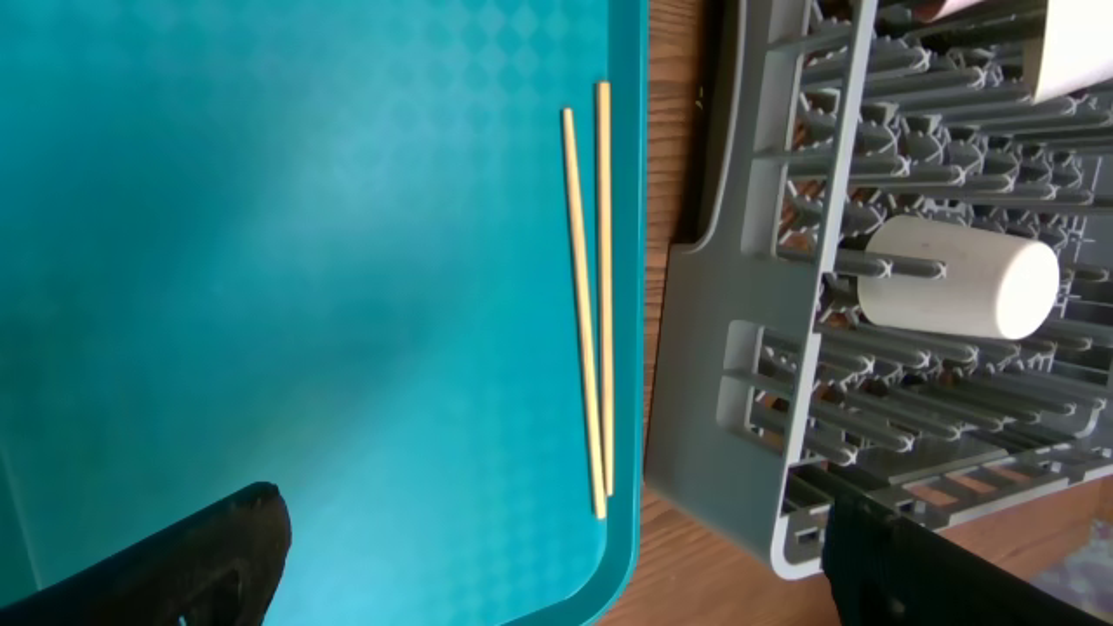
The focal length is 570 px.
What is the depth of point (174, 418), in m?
0.24
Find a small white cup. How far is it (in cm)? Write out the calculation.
Position in the image: (992, 301)
Opposite edges: (949, 332), (969, 228)
Span in pixels = sqrt((969 - 949)^2 + (332 - 228)^2) = 106 px
Real span ≈ 6.3 cm
Depth = focal length * real span / span in pixels = 570 * 6.3 / 106 = 33.9 cm
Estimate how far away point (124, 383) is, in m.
0.23
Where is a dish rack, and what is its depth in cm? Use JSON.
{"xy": [879, 122], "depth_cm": 37.9}
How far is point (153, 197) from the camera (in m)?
0.22
